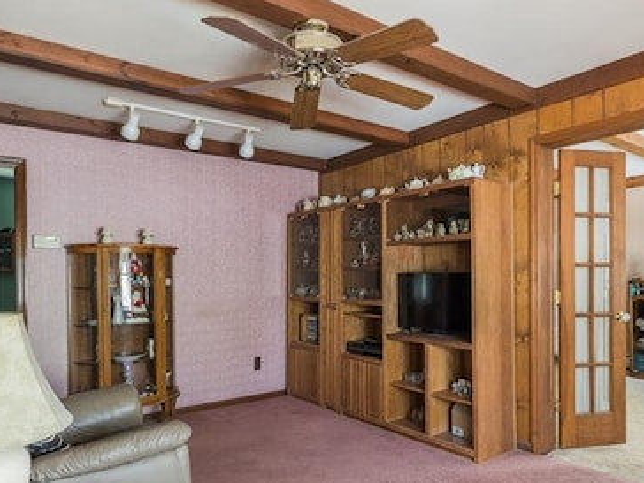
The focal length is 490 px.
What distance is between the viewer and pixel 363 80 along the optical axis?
7.96ft

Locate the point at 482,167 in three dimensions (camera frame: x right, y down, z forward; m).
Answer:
(1.10, -0.50, 3.40)

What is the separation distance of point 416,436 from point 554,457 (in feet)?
3.02

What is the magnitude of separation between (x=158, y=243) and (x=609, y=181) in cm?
362

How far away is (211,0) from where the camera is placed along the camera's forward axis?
2162 mm

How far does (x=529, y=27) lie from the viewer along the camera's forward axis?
2513 mm

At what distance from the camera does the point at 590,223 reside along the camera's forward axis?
11.8 feet

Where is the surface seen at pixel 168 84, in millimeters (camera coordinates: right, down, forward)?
(-899, -916, 3028)

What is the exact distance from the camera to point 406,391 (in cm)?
391

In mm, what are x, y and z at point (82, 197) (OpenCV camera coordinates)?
(-1893, -333, 4011)

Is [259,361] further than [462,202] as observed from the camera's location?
Yes

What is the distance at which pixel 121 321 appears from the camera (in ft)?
12.7

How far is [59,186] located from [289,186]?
207cm

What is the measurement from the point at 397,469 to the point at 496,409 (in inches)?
31.7

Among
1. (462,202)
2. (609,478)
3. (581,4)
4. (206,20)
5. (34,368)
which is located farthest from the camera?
(462,202)

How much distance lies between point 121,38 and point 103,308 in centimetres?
199

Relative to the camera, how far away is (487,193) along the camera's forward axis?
10.8ft

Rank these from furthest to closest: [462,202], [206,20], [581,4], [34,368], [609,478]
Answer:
[462,202]
[609,478]
[581,4]
[206,20]
[34,368]

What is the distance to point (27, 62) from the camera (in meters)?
2.72

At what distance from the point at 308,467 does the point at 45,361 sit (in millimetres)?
2207

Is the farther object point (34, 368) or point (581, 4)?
point (581, 4)

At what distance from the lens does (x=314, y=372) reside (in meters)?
4.59
